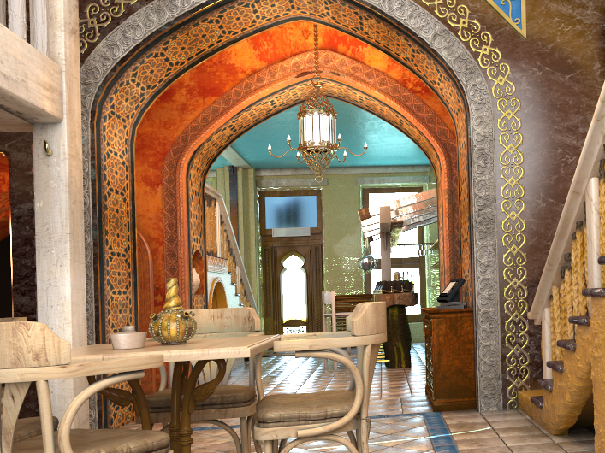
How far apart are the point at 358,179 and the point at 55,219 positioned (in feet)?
43.8

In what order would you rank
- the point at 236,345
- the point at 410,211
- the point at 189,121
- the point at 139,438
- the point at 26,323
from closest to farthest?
the point at 26,323 → the point at 139,438 → the point at 236,345 → the point at 189,121 → the point at 410,211

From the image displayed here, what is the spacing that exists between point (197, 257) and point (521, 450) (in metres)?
7.32

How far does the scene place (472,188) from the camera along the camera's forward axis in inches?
281

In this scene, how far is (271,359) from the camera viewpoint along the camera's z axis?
15.4 meters

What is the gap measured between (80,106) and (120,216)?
2645mm

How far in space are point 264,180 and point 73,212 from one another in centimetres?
1319

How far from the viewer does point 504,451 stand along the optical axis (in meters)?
5.09

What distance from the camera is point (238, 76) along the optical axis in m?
10.9

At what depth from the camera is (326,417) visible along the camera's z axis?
3616mm

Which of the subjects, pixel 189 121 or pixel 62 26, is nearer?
pixel 62 26

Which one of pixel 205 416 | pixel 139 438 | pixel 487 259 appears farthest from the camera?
pixel 487 259

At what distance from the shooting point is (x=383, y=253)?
12.9 m

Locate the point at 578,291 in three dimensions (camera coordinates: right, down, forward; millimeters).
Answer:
(1993, 459, 5042)

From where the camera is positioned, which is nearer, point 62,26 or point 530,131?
point 62,26

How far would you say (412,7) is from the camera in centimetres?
739

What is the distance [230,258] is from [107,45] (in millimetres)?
7053

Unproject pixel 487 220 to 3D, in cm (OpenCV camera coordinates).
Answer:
(181, -7, 710)

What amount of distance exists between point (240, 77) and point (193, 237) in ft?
7.72

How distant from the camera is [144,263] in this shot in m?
10.8

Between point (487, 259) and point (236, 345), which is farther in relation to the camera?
point (487, 259)

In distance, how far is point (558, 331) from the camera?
5.57m

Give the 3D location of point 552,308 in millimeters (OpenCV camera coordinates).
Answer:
(2054, 673, 5760)
